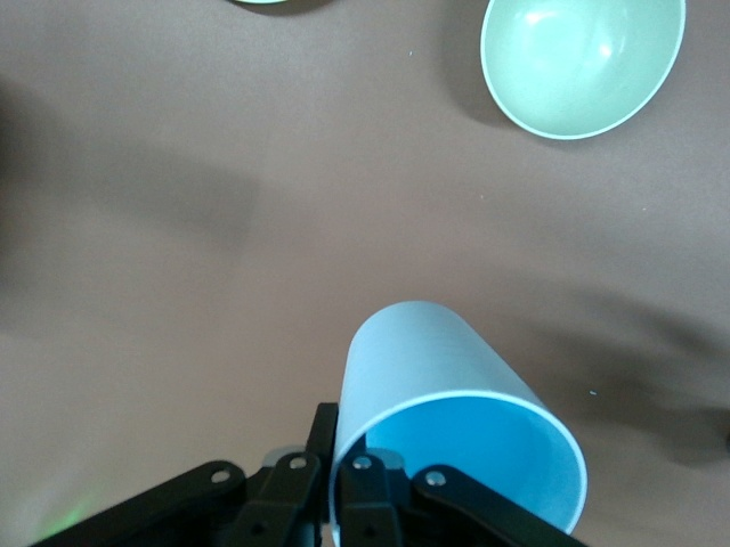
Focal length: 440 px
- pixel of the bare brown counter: (229, 229)
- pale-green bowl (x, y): (582, 63)
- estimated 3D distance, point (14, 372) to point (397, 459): 57.0cm
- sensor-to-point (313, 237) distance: 42.4cm
